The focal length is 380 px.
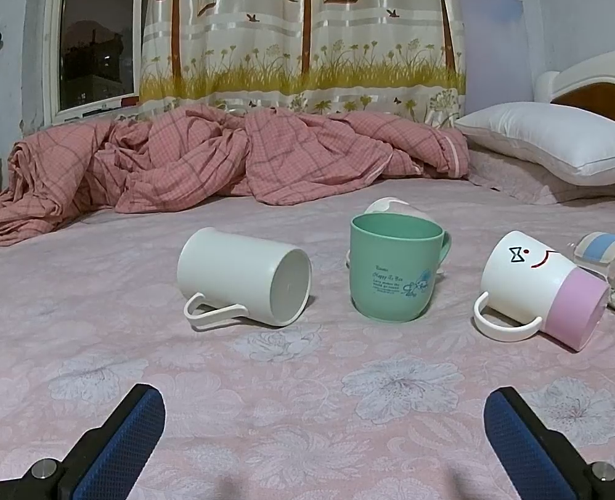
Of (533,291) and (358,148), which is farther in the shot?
(358,148)

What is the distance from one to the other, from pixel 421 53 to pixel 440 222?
33.28 inches

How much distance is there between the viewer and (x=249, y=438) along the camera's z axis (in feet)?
0.645

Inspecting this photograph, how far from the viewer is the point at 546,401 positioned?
19.4 cm

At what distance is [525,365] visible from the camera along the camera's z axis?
9.47 inches

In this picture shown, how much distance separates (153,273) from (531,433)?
1.623 feet

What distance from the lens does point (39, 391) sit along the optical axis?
0.226m

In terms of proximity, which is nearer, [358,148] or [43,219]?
[43,219]

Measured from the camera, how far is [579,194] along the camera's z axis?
0.836 meters

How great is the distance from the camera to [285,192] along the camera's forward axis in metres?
0.951

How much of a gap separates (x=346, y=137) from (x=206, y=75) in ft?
1.822

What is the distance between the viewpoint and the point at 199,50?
1192mm

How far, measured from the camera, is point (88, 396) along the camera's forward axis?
0.742 feet

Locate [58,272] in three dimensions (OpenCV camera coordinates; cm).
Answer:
(-40.3, 2.8, 51.7)

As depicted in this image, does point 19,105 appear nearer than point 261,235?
No

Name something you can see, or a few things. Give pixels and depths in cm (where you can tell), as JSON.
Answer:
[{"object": "white mug", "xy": [244, 277], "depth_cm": 32.6}, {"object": "blue band", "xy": [603, 248]}, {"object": "white pillow", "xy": [558, 153], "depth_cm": 76.2}, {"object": "white-and-pink face mug", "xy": [543, 293], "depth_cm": 26.7}, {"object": "green cup", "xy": [395, 267], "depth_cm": 32.9}, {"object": "crumpled pink quilt", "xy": [213, 162], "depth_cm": 98.8}]

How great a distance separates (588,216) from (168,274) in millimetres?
857

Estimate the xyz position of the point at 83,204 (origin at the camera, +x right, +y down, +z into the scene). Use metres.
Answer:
(-0.658, -0.144, 0.972)
